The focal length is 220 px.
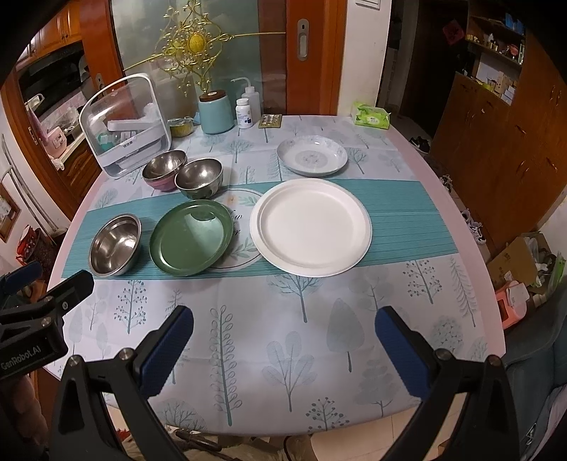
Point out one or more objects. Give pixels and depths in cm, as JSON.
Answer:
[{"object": "pink-sided steel bowl", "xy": [164, 169], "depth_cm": 46.3}, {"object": "white plate", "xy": [311, 227], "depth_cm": 40.3}, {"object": "green plate", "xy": [191, 242], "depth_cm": 38.6}, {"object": "white dish rack", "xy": [128, 124], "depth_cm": 42.3}, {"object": "patterned plate", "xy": [312, 155], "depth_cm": 53.1}, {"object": "green-sided steel bowl", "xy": [199, 178], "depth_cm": 44.5}]

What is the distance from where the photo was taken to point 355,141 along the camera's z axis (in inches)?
23.10

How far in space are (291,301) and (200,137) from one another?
601 mm

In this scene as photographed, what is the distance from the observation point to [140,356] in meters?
0.064

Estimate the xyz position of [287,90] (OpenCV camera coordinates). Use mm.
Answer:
(11, -543, 631)

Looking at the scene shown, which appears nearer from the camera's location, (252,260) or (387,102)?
(252,260)

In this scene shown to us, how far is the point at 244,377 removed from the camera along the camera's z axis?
0.262 meters

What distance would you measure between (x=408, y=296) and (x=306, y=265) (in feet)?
0.619

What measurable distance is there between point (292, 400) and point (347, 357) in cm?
10.2

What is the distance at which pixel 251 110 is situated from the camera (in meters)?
0.612

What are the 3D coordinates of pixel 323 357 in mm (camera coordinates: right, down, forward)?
(55, 162, 278)

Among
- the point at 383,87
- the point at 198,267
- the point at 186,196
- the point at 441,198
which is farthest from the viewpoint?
the point at 383,87

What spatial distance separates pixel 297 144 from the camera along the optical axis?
544 mm

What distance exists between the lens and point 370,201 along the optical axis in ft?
1.452

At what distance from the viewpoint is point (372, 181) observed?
0.481 m

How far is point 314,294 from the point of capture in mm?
332

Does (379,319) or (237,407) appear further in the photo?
(237,407)

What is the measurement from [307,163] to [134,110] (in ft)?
1.889
